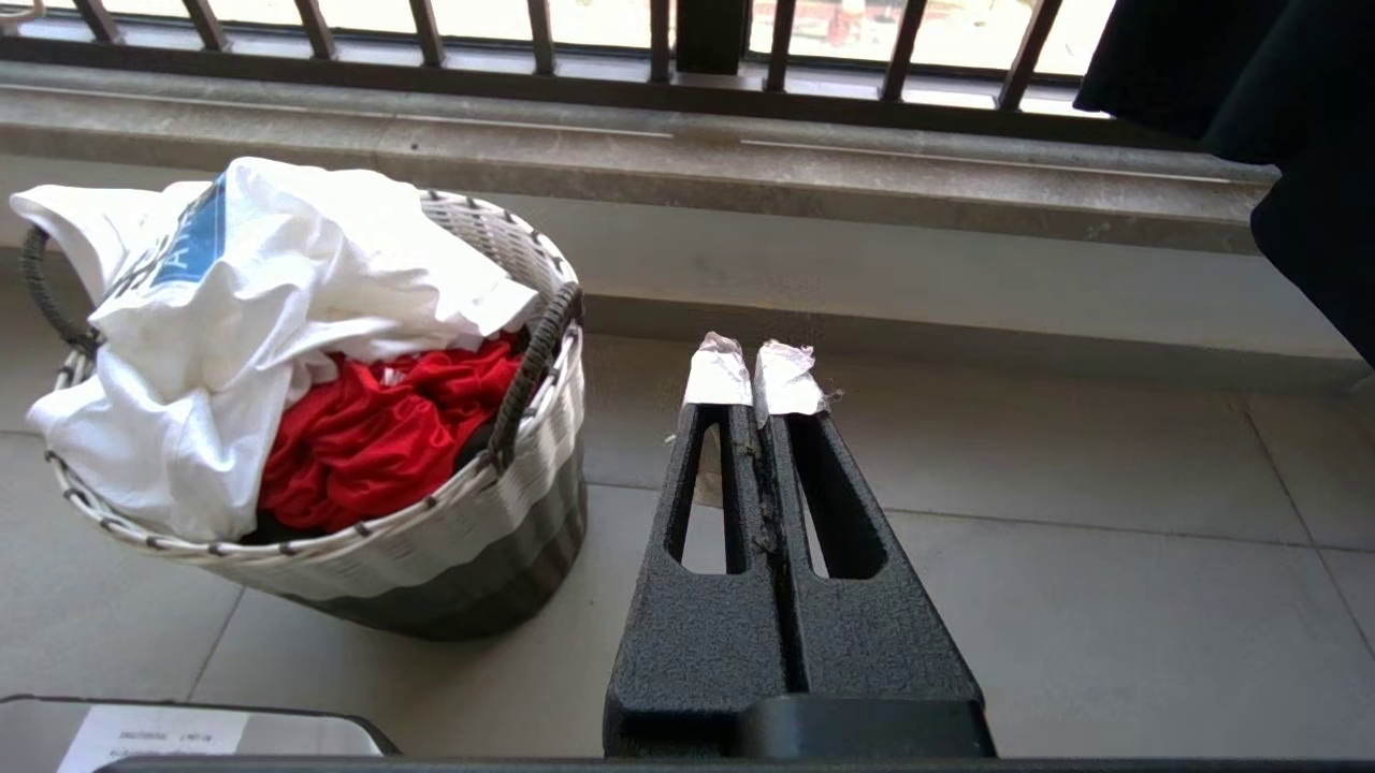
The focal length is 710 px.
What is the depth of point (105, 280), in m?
0.530
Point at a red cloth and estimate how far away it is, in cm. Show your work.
Pixel: (374, 436)
Endpoints: (382, 363), (397, 509)
Span in pixels = √((397 − 382)² + (509 − 363)²) = 147 px
Real span ≈ 9.9 cm
Distance = focal length × real span / span in pixels = 710 × 9.9 / 147 = 47.8 cm
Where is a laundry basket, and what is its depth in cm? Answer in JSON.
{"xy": [446, 570], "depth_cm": 52.7}
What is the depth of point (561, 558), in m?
0.704
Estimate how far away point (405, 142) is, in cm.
78.8
